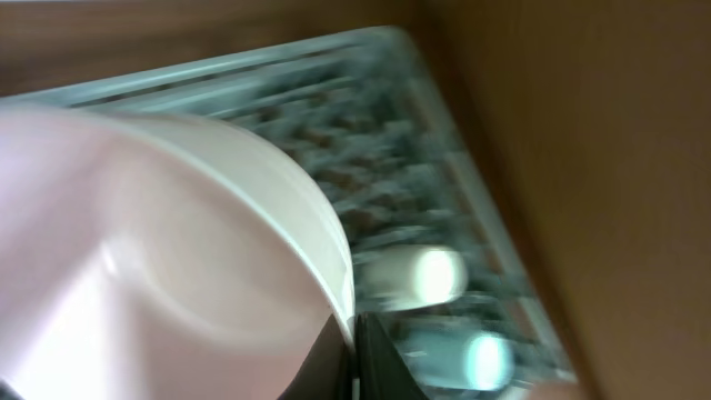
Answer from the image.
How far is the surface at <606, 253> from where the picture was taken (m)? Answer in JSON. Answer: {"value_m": 0.417}
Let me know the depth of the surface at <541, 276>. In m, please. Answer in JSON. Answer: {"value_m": 0.475}
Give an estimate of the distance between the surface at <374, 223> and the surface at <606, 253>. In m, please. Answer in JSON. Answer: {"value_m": 0.272}
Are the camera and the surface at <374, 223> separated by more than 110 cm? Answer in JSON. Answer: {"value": false}
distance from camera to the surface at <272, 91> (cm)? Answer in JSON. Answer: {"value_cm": 40.6}
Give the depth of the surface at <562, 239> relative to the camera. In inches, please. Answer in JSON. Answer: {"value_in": 17.7}
